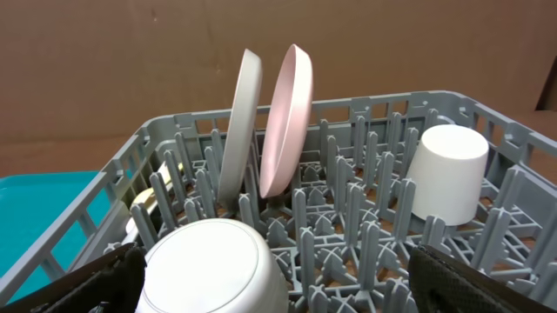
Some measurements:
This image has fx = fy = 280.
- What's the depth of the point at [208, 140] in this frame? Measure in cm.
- roughly 47.1 cm
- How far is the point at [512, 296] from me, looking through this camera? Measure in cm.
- roughly 5.9 cm
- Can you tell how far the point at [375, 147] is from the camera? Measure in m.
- roughly 0.362 m
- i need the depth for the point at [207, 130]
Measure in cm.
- roughly 46.4 cm
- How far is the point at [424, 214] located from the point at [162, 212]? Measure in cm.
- roughly 28.9 cm
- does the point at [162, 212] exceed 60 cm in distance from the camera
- no
